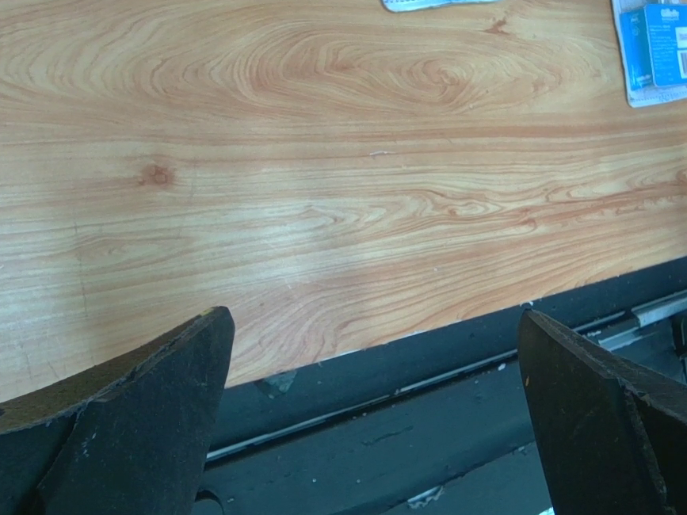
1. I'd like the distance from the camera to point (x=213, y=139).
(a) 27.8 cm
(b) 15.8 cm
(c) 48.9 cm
a
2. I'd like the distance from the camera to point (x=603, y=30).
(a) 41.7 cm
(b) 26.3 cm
a
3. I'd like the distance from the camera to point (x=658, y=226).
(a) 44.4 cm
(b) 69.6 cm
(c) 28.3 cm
a
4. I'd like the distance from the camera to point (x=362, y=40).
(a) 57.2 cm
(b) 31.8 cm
b
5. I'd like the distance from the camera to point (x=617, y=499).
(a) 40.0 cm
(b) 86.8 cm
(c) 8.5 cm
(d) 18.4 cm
c
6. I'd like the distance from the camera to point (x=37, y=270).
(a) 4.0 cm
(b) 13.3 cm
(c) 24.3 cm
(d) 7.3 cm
c
